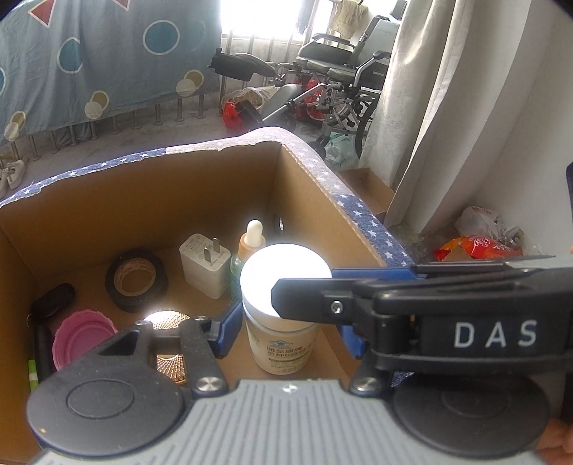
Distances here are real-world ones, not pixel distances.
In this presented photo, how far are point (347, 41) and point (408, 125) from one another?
898 mm

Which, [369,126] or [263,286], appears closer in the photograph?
[263,286]

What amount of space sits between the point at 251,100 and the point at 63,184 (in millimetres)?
1509

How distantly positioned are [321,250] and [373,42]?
66.64 inches

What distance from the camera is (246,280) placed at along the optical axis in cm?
13.7

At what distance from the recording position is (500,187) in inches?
44.57

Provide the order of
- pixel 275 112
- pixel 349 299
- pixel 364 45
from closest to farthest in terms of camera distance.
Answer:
1. pixel 349 299
2. pixel 275 112
3. pixel 364 45

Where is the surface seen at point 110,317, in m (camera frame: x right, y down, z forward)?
(-0.172, 0.072, 0.207)

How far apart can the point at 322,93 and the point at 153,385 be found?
1236mm

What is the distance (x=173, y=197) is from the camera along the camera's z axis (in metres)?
0.235

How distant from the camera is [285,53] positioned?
1551 mm

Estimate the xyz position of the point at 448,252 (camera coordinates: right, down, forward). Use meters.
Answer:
(0.640, 0.040, 0.924)

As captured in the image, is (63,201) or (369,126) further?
(369,126)

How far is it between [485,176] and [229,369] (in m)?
1.547

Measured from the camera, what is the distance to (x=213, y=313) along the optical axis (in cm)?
23.8

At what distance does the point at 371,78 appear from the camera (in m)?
1.057

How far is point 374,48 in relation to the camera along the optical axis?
1253 millimetres

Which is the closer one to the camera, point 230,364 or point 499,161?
point 230,364

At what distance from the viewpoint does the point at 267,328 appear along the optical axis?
0.441 feet

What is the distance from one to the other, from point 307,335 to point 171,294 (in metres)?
0.158

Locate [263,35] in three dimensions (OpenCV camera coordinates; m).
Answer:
(-0.165, -1.386, 1.381)

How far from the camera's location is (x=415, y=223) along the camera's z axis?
3.748ft

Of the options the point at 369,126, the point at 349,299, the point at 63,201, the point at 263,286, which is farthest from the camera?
the point at 369,126
